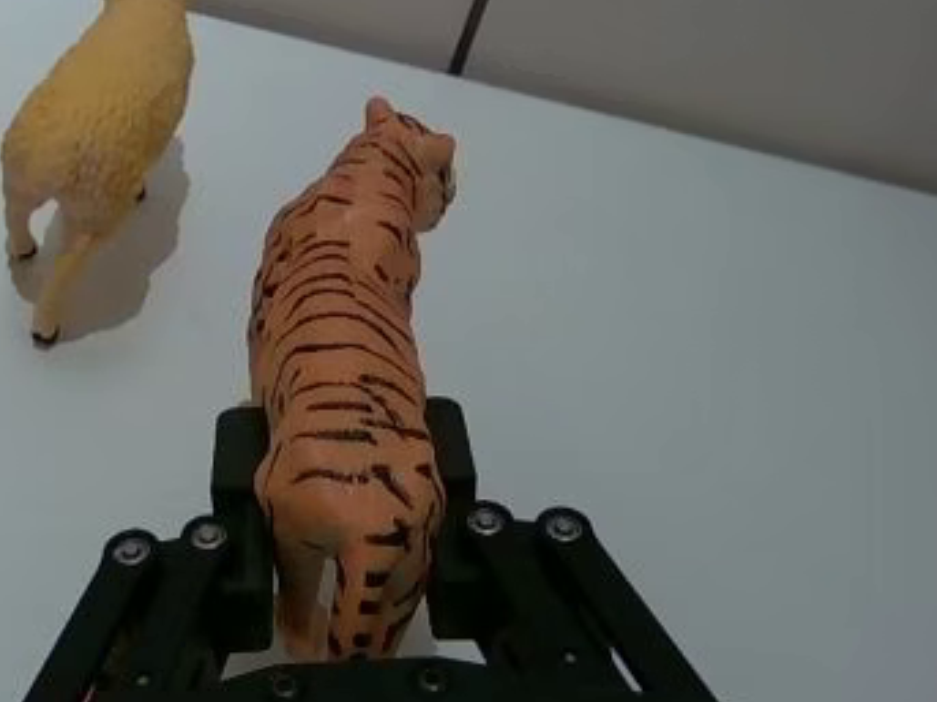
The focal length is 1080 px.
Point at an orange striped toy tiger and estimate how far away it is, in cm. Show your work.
Position in the image: (345, 337)
Edges: (251, 376), (425, 382)
Size in pixels = √((425 − 251)² + (382 − 376)²) = 174 px
Physical size ≈ 2.6 cm
Distance = focal length × physical size / size in pixels = 1080 × 2.6 / 174 = 16.1 cm
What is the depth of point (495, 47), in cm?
38.1
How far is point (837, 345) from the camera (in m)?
0.32
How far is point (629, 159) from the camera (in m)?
0.36
